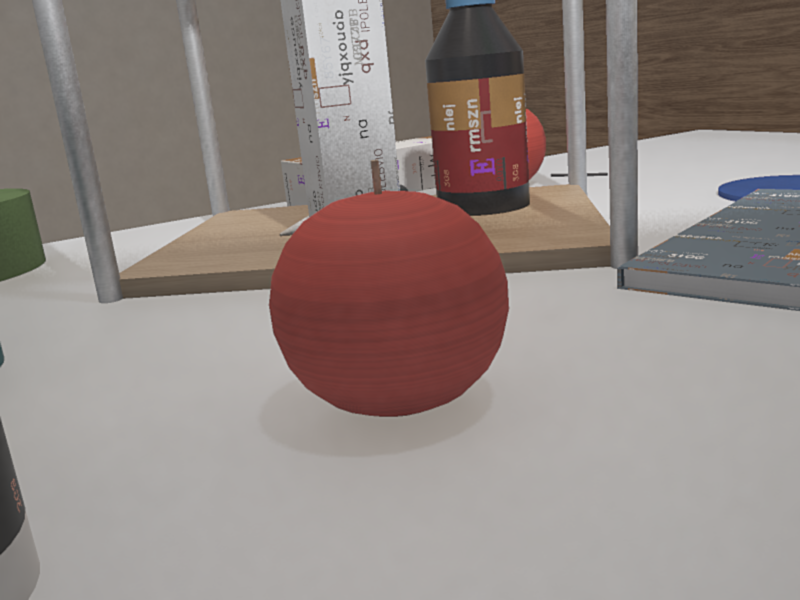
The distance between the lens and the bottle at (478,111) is 46 centimeters.
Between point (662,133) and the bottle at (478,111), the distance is 358 centimeters.
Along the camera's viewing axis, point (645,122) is 380 centimeters out.
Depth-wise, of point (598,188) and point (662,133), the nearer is point (598,188).
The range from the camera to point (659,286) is 34 centimeters.
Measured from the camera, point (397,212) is 22 centimeters away.
